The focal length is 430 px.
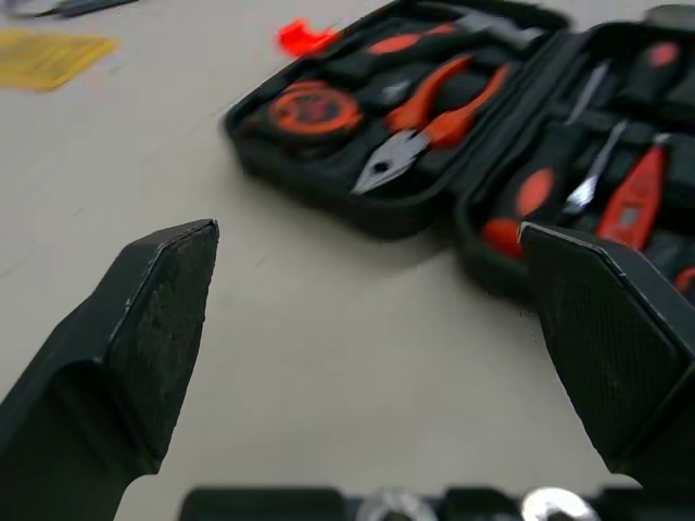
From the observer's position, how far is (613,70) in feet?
0.971

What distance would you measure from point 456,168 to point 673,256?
0.111 m

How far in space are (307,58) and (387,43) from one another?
0.201ft

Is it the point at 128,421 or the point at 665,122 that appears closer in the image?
the point at 128,421

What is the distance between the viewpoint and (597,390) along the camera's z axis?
0.070 metres

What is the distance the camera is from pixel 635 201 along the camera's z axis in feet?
0.701

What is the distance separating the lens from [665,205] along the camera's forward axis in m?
0.216

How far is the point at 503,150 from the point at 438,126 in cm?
4.2

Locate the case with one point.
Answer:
(382, 216)

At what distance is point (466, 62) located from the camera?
30.2 cm

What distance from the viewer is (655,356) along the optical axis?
0.190 feet

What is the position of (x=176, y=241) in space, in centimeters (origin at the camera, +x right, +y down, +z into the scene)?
(-3.0, -0.3, 7.6)

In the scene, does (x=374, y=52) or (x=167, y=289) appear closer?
(x=167, y=289)

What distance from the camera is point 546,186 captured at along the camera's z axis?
0.730 feet

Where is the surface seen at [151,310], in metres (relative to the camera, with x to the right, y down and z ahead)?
(-0.029, 0.008, 0.064)

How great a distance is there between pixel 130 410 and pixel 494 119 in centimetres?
25.4

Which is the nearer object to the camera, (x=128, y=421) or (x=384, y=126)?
(x=128, y=421)

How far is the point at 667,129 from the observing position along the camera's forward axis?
0.842 feet
